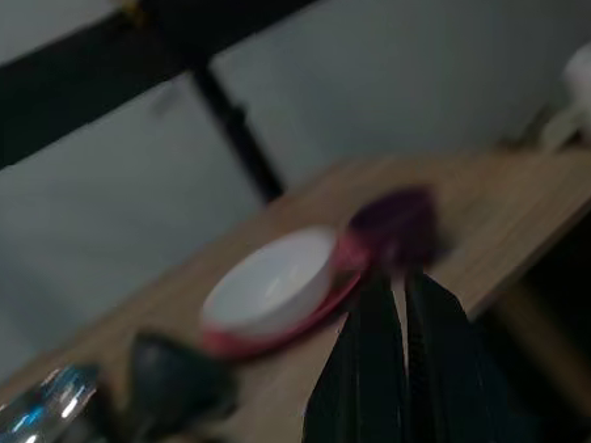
The point at (244,270) has a depth from the camera of 57 centimeters.
The estimated depth of the point at (211,252) from the camera is 86 centimeters.
Seen from the camera, the point at (264,353) lies at a depth of 48 centimeters.
Measured in 3D, the distance from the point at (201,254) to the point at (269,420) is 51 centimeters.
Weighing the point at (269,420) against the point at (368,338) for camera distance, the nearer is the point at (368,338).
Measured point to point, the point at (264,353) and the point at (266,315) are 4 centimeters apart.
Of the two, the point at (266,315) and the point at (201,254), the farther is the point at (201,254).
The vector from the point at (211,252) to the point at (368,338) has a length of 79 centimeters.
